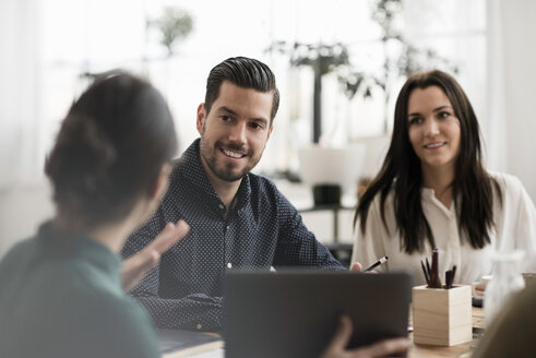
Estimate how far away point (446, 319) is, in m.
1.836
